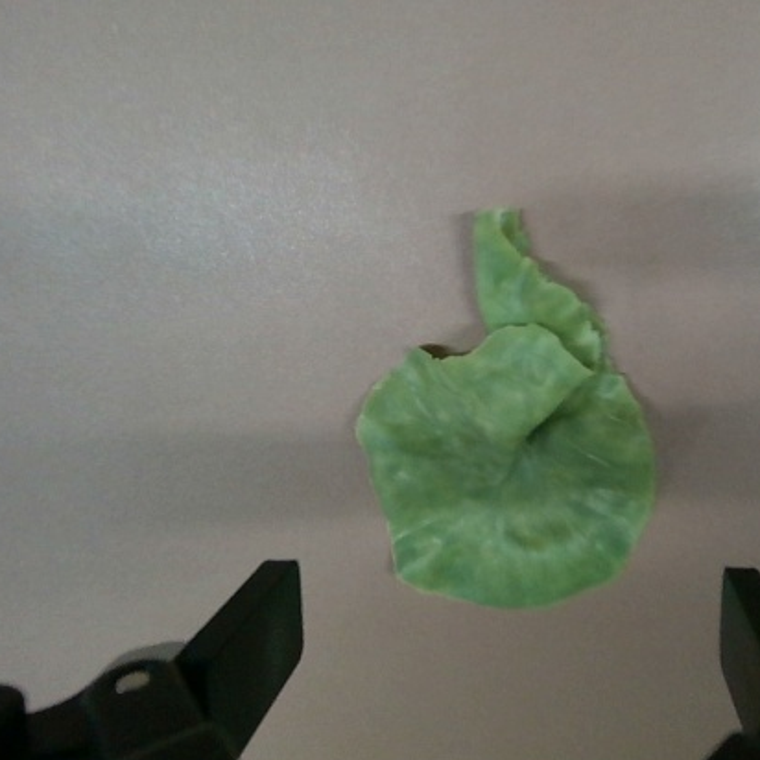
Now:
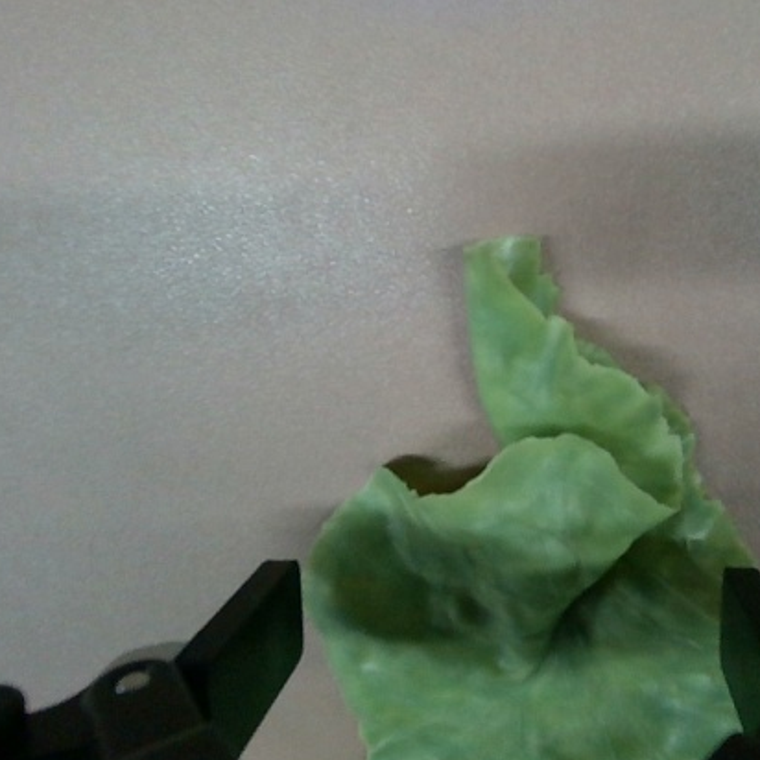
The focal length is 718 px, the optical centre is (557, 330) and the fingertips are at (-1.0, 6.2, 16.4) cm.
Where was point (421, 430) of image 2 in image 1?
[438, 328]
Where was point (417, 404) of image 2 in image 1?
[437, 311]
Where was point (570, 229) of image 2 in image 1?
[537, 206]
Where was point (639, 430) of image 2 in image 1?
[574, 326]
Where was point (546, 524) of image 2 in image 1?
[517, 378]
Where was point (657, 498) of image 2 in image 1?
[585, 365]
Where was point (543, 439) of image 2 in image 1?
[517, 327]
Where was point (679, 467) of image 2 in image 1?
[597, 352]
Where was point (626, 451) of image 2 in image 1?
[566, 339]
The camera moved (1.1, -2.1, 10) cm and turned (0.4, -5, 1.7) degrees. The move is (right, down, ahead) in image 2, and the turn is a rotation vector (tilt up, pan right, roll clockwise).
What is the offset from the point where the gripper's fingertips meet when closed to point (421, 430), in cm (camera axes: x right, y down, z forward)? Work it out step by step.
Same point in image 1: (438, 328)
Lens distortion: small
With the camera's turn undone = (438, 328) rotated by (-0.4, 5, -1.7) degrees = (502, 336)
Shift in y = 336 − 430 = -94 px
Pixels from centre = 336 − 330 = 6 px
Depth = (focal length × move down − pixels from centre × move ahead) / shift = (718 × (-2.1) − 6 × 10) / (-94) = (-1507.8 − 60) / (-94) = -1567.8 / (-94) = 16.7 cm
Right of the camera = (x − centre x) × depth / focal length = (421 − 557) × 16.7 / 718 = -3.2 cm
Down from the camera = (y − centre y) × depth / focal length = (430 − 330) × 16.7 / 718 = 2.3 cm
From the fingertips = (right, down, depth) − fingertips = (-3.2, 2.3, 16.7) − (-1.0, 6.2, 16.4) = (-2.2, -3.9, 0.3) cm
Would closing now pinch that exact spot? no
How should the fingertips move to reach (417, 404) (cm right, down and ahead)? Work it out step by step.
Same point in image 1: (437, 311)
Lens distortion: small
With the camera's turn undone = (437, 311) rotated by (-0.4, 5, -1.7) degrees = (500, 319)
Shift in y = 319 − 404 = -85 px
Pixels from centre = 319 − 330 = -11 px
Depth = (focal length × move down − pixels from centre × move ahead) / shift = (718 × (-2.1) − (-11) × 10) / (-85) = (-1507.8 − (-110)) / (-85) = -1397.8 / (-85) = 16.4 cm
Right of the camera = (x − centre x) × depth / focal length = (417 − 557) × 16.4 / 718 = -3.2 cm
Down from the camera = (y − centre y) × depth / focal length = (404 − 330) × 16.4 / 718 = 1.7 cm
From the fingertips = (right, down, depth) − fingertips = (-3.2, 1.7, 16.4) − (-1.0, 6.2, 16.4) = (-2.2, -4.5, 0.0) cm
Would closing now pinch that exact spot? no
